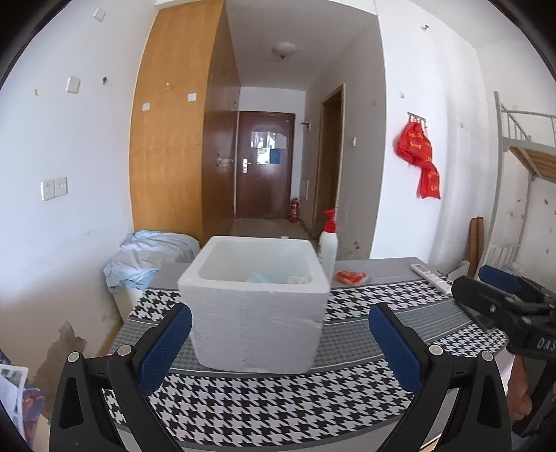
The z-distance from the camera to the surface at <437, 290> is 51 cm.
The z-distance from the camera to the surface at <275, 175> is 382 cm.
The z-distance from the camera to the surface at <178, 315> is 9 cm.
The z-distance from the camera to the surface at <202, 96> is 113 cm.
